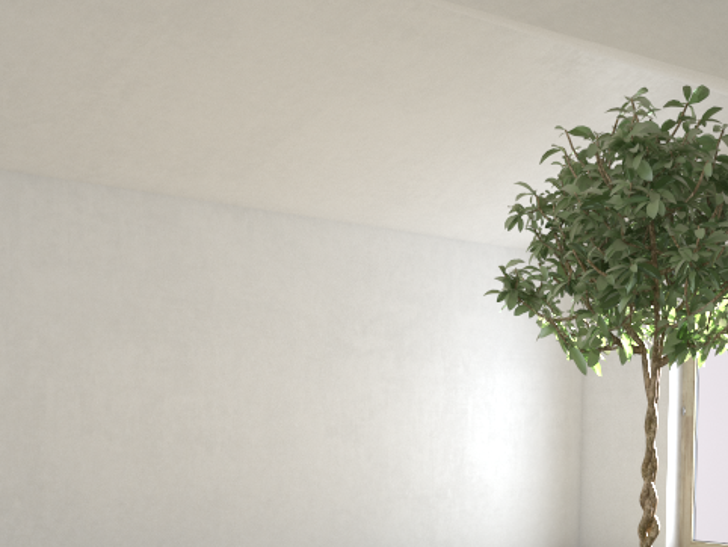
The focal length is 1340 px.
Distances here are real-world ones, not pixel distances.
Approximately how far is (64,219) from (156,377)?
4.19 ft

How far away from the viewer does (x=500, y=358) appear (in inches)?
467

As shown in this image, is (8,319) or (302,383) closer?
(8,319)

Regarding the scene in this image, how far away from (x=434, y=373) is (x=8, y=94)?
181 inches

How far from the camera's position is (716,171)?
3439mm

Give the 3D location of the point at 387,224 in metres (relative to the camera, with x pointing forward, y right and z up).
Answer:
(11.00, 0.19, 0.39)

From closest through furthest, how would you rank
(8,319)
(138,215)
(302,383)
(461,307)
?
(8,319), (138,215), (302,383), (461,307)

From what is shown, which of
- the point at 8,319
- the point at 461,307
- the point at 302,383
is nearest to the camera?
the point at 8,319

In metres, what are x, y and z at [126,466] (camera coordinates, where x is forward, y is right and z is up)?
(9.31, -1.67, -1.35)

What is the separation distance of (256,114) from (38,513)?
3.01 metres

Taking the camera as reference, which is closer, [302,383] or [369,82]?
[369,82]

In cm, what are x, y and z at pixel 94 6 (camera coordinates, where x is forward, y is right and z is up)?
(756, -148, 144)

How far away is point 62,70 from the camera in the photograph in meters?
8.03

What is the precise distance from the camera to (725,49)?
21.7 ft

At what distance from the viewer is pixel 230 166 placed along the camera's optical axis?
9.54m

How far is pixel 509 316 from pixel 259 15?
4.79 m

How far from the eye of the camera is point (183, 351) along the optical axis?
9.69 metres

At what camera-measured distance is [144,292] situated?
952 centimetres

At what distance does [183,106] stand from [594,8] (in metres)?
3.05

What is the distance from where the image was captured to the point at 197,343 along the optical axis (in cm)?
978

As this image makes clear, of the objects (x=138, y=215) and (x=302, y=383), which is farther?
(x=302, y=383)

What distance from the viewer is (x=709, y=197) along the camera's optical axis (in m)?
3.48

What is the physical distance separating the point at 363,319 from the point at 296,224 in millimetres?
979
